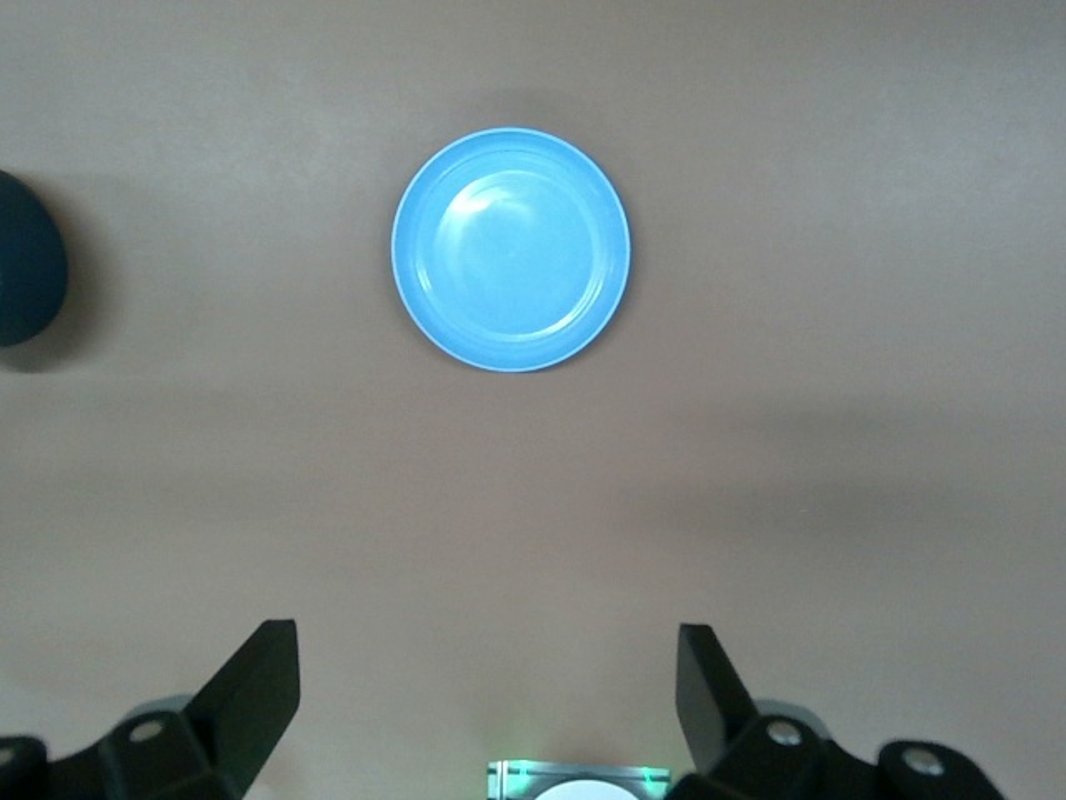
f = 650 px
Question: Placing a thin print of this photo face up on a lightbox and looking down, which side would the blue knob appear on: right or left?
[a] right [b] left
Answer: b

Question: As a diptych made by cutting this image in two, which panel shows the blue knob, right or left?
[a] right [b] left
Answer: b

